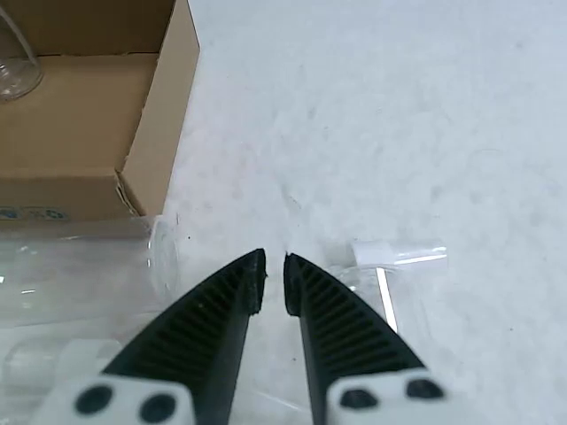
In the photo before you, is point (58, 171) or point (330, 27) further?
point (330, 27)

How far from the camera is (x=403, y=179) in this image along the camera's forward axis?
0.780 feet

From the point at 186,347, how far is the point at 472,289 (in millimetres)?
158

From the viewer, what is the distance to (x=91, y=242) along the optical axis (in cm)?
21.5

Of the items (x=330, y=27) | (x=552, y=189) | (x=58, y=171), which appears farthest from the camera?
(x=330, y=27)

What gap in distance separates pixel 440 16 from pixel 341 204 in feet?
0.703

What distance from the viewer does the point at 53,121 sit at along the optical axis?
26.8cm

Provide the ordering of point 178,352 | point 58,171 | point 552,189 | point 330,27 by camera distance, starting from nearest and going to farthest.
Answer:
point 178,352 → point 58,171 → point 552,189 → point 330,27

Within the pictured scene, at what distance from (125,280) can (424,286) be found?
0.494ft

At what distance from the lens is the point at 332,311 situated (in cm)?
10.5

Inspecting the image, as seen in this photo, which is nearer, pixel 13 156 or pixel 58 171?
pixel 58 171

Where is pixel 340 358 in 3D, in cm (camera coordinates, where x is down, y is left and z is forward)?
(3.1, -1.1, 8.6)

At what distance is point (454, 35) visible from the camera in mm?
318

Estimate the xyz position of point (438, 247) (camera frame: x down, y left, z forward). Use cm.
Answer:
(1.8, -7.8, 21.3)

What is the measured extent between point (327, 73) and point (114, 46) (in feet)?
0.507

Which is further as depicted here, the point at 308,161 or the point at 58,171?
the point at 308,161

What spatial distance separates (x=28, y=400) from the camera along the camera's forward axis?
173mm

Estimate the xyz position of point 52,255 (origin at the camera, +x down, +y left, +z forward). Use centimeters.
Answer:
(2.3, 12.6, 21.2)

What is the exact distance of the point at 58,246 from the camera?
214 millimetres

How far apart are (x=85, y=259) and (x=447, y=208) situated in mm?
198

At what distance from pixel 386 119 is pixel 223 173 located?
0.114m

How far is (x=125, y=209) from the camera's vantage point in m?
0.190

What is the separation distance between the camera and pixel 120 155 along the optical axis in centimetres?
25.1
